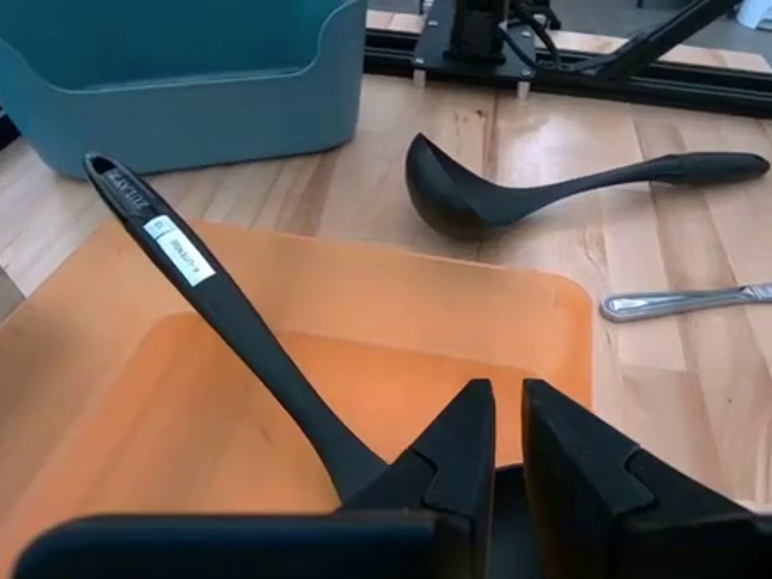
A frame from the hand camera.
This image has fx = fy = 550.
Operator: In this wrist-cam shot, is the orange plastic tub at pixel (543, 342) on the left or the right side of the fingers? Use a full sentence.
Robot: Relative to my fingers, the orange plastic tub at pixel (543, 342) is on my right.
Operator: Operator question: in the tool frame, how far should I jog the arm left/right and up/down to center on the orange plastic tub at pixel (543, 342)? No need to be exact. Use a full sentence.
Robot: It's 0.04 metres to the right and 0.07 metres down in the gripper's frame.
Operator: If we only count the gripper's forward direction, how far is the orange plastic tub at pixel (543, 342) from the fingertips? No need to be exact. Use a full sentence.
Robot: To be level with the orange plastic tub at pixel (543, 342), the gripper must still advance 0.21 metres.
